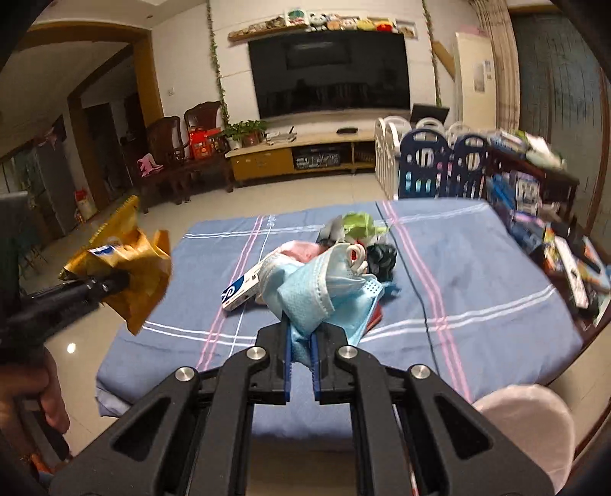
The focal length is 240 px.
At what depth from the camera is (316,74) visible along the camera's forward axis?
6.468 feet

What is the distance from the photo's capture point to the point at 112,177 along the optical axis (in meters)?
3.38

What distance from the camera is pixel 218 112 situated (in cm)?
226.8

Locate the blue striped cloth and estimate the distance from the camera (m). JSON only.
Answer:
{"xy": [477, 274], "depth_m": 0.352}

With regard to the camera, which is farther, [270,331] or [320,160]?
[320,160]

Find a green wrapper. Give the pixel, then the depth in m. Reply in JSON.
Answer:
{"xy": [359, 223], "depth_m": 0.382}

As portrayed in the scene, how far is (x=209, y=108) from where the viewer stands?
220.1 centimetres

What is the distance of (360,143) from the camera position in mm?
2082

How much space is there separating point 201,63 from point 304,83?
126.8 cm

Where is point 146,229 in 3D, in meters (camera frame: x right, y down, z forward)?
(-1.524, -0.177, 1.924)

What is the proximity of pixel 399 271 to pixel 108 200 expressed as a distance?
4837mm

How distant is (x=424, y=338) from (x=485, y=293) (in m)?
0.16

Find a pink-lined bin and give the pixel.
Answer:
(531,423)

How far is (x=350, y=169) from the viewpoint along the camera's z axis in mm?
2253

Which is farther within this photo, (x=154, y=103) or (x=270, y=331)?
(x=154, y=103)

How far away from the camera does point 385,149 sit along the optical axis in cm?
160.8

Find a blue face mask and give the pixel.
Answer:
(328, 290)

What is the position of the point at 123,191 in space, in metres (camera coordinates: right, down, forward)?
(-3.518, -1.108, 3.544)

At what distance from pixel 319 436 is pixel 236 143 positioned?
2.47 m

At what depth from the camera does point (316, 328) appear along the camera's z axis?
95 millimetres

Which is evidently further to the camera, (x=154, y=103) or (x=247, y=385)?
(x=154, y=103)
